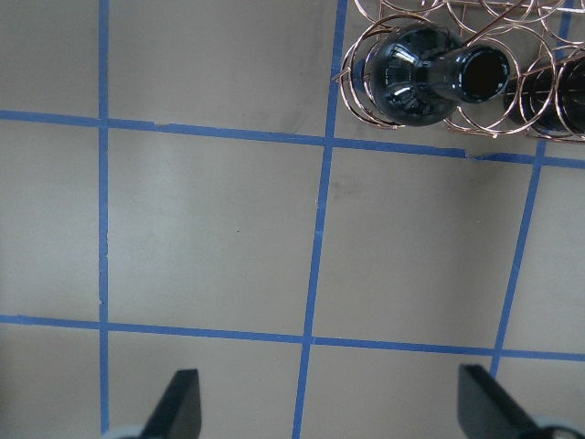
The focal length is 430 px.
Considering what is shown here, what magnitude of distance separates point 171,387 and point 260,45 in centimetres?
38.9

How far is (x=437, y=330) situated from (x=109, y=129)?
0.44 metres

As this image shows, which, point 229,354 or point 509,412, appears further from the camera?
point 229,354

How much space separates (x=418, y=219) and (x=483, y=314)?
0.15 metres

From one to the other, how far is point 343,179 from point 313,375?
0.24 meters

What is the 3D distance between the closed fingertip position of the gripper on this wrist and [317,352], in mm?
375

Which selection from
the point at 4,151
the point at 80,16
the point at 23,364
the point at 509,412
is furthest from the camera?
the point at 23,364

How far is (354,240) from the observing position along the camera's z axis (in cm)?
49.0

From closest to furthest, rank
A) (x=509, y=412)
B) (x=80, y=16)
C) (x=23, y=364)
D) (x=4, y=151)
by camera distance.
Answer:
(x=509, y=412) → (x=80, y=16) → (x=4, y=151) → (x=23, y=364)

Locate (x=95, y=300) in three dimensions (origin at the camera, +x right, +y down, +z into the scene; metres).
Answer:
(-0.234, 0.095, 0.500)

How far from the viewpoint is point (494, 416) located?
11.8 cm

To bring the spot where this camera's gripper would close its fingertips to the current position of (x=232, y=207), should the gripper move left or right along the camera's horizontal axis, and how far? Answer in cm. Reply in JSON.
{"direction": "left", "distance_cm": 8.1}

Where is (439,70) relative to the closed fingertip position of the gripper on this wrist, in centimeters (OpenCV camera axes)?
(6.9, -14.1, 7.8)

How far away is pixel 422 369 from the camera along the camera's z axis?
528mm

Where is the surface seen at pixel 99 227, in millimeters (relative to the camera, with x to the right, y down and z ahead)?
(-221, 9, 481)

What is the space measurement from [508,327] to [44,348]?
0.56 m

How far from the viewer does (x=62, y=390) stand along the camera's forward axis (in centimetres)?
52.4

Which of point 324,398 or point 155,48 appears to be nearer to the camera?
point 155,48

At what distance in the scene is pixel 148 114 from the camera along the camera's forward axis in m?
0.46

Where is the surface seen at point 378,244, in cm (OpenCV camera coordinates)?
(9.8, 2.9, 49.2)

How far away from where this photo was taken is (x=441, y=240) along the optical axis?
492 millimetres

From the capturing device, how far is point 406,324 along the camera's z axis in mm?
514

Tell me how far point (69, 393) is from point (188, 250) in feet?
0.80

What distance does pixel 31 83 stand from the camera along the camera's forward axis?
1.463 ft

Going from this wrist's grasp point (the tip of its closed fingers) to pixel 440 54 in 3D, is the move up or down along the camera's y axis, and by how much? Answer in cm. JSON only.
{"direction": "up", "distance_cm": 15.8}

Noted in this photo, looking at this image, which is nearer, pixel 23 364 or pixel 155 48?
pixel 155 48

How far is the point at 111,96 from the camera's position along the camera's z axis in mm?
451
